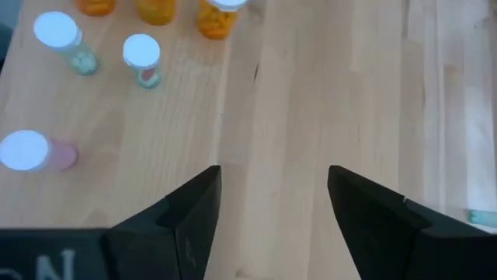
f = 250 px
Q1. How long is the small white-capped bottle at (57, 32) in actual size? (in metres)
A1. 0.062m

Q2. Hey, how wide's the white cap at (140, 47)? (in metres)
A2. 0.026m

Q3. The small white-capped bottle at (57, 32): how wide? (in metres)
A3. 0.023m

